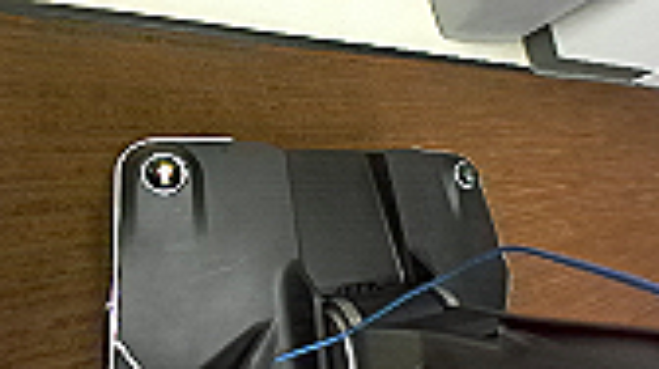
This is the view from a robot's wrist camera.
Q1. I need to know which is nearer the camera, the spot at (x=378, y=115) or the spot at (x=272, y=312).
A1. The spot at (x=272, y=312)

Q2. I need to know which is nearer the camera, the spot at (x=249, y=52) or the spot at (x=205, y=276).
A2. The spot at (x=205, y=276)

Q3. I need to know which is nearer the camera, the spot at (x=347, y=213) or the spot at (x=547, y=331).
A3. The spot at (x=547, y=331)

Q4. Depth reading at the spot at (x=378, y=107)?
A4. 798 mm

